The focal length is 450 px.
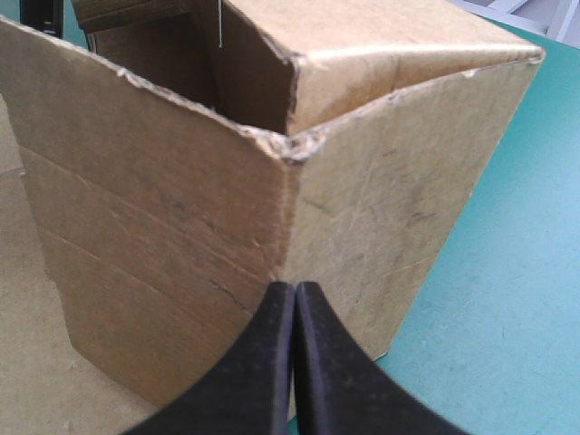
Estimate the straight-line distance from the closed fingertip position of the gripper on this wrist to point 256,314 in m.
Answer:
0.026

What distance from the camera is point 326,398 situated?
0.225 feet

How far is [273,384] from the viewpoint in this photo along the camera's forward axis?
0.073m

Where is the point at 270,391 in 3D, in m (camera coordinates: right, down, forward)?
(-0.003, 0.031, 0.070)

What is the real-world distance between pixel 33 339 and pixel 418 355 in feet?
0.734

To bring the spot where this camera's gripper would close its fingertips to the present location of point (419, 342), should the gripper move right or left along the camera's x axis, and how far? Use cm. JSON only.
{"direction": "right", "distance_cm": 7.5}

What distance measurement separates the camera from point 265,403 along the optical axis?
2.62 inches

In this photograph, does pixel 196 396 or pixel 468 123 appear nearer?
pixel 196 396

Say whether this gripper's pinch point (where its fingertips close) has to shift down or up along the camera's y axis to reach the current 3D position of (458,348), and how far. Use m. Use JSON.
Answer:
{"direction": "down", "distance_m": 0.056}

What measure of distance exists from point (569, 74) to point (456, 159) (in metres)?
0.384

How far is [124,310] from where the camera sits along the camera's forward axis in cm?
19.5

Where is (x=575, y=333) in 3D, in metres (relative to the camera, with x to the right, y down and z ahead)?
(0.170, 0.082, 0.268)

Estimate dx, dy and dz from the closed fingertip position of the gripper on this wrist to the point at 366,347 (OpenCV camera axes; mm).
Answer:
(39, 47, 114)

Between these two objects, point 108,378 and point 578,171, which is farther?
point 578,171

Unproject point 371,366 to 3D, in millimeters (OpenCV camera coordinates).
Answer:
(15, 30, 80)

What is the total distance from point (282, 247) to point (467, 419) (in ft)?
0.593

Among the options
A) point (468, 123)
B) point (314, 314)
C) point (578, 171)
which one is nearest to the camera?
point (314, 314)

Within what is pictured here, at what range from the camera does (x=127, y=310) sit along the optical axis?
194mm

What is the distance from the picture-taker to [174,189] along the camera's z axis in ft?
0.436

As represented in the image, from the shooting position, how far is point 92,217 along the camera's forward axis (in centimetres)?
16.7

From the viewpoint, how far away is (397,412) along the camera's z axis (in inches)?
2.56

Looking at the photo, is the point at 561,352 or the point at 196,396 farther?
the point at 561,352

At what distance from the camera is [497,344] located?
0.264 metres

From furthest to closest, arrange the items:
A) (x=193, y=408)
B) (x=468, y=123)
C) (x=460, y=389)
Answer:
(x=460, y=389) > (x=468, y=123) > (x=193, y=408)

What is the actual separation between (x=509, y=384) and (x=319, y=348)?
0.214 m

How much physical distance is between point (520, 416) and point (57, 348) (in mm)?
257

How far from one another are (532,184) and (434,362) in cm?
17.8
